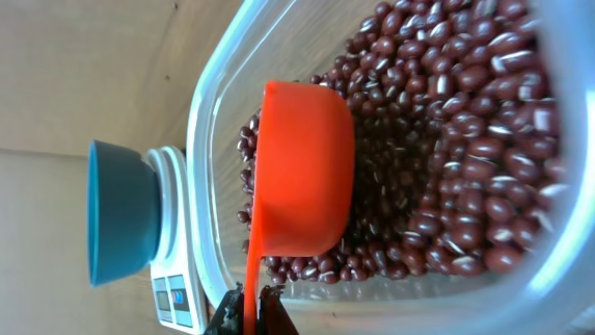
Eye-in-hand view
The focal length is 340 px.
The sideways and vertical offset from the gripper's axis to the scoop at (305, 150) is 1.3 cm right and 4.0 cm up.
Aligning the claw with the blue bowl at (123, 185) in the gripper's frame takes 13.7 cm left and 6.7 cm down.
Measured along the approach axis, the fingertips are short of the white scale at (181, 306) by 20.5 cm.
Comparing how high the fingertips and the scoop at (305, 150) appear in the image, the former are lower.
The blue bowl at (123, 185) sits 27.6 cm from the gripper's fingertips.
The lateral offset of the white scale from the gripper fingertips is 8.7 cm left.
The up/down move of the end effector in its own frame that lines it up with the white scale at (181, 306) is 19.9 cm down.
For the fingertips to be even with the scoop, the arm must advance 2.1 cm.
